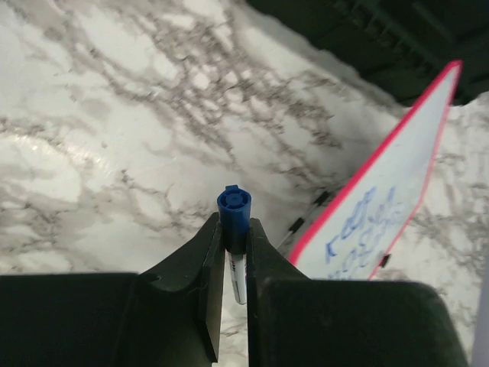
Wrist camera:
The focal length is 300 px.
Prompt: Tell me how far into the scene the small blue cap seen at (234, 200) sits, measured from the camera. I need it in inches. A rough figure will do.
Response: 5 inches.

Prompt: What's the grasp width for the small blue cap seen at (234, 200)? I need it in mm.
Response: 12 millimetres.

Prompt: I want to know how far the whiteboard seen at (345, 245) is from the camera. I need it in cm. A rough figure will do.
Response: 31 centimetres.

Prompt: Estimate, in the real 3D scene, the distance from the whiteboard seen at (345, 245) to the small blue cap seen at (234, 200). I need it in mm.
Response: 233 millimetres.

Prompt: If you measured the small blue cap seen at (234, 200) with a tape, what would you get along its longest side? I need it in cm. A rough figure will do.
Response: 2 centimetres.

